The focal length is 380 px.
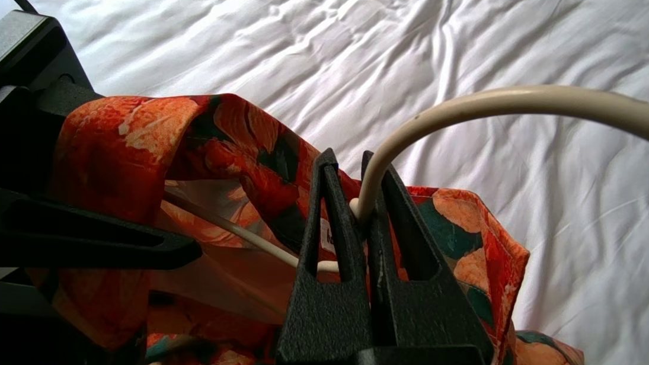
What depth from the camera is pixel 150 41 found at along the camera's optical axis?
58.7 cm

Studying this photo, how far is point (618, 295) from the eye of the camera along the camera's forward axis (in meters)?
0.448

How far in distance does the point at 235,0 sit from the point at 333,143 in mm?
294

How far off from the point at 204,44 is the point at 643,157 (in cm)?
63.8

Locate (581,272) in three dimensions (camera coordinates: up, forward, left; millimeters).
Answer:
(-109, 458, -311)

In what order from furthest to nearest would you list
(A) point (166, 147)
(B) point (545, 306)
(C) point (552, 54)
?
(C) point (552, 54)
(B) point (545, 306)
(A) point (166, 147)

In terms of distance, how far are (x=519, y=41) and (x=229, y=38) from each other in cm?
43.6

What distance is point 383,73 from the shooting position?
1.810 ft

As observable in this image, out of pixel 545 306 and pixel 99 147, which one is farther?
pixel 545 306

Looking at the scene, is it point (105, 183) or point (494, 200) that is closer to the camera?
point (105, 183)

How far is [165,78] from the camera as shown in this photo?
568mm

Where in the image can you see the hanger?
(508,102)

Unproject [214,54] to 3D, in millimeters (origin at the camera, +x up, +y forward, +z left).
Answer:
(194, 576, 168)

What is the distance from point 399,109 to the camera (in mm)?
535

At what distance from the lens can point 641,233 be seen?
467 mm

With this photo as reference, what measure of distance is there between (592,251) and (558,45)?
301 millimetres

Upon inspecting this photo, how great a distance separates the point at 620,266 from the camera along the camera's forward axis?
0.457 m

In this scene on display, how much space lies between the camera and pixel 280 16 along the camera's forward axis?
1.942ft
